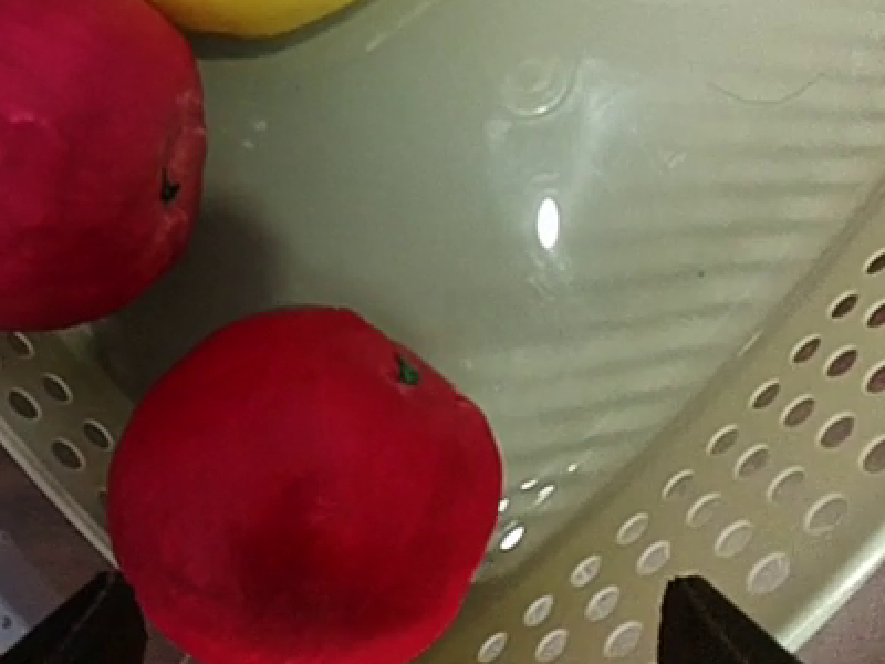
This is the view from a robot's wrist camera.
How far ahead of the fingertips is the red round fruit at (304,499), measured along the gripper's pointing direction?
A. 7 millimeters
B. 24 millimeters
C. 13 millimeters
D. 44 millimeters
B.
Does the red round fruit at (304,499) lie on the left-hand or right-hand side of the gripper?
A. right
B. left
B.
